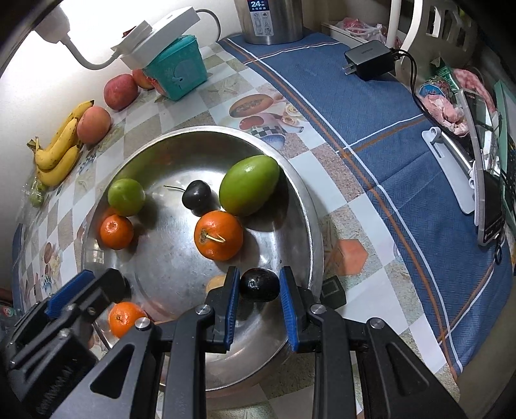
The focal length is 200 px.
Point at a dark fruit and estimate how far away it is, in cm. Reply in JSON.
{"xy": [260, 284], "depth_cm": 11.7}
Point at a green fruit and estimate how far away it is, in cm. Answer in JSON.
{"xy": [126, 197], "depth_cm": 15.1}
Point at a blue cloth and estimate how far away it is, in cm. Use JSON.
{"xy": [371, 106], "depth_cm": 18.3}
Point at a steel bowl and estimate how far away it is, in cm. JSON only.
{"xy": [300, 193], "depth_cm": 13.0}
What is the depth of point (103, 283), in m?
0.099
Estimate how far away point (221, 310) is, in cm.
8.0
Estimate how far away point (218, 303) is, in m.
0.085
